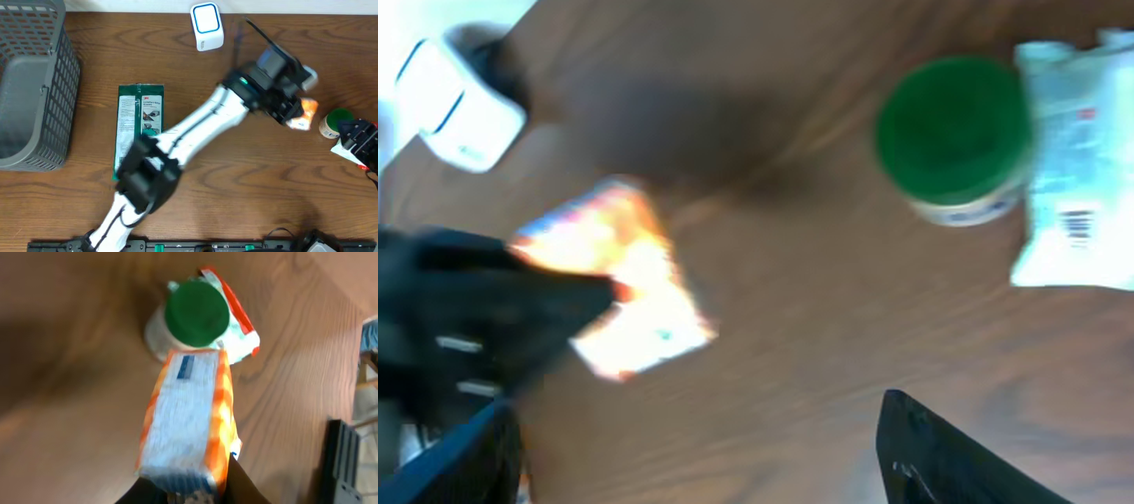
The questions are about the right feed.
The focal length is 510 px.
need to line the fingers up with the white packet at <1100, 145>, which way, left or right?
Right.
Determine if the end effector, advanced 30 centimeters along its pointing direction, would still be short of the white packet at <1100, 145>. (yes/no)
No.
